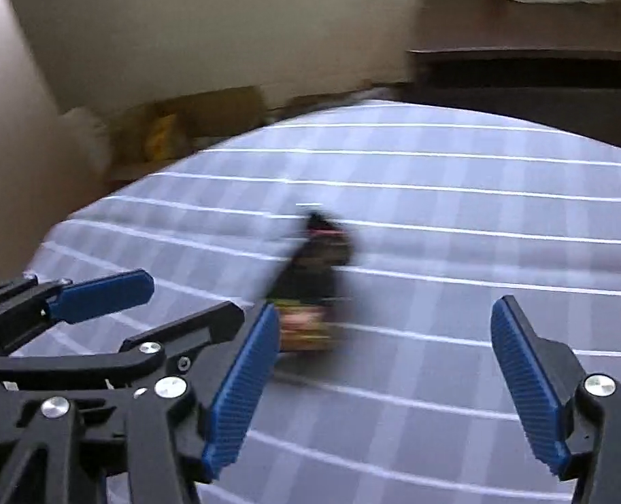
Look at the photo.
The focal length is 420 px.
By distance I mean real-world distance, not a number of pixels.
distance pixel x=574, y=417 to pixel x=441, y=94 - 55.2 cm
pixel x=396, y=137 observed depth - 28.9 cm
distant one of pixel x=279, y=229, pixel x=605, y=424 - pixel x=279, y=229
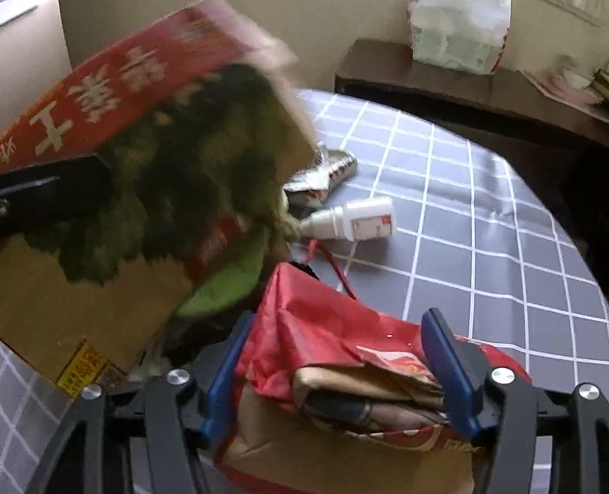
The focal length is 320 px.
distance pixel x=396, y=410 to pixel x=525, y=172 - 71.7 cm
pixel x=603, y=313 observed depth - 14.3 cm
distant one of pixel x=358, y=225, pixel x=525, y=172 - pixel x=525, y=172
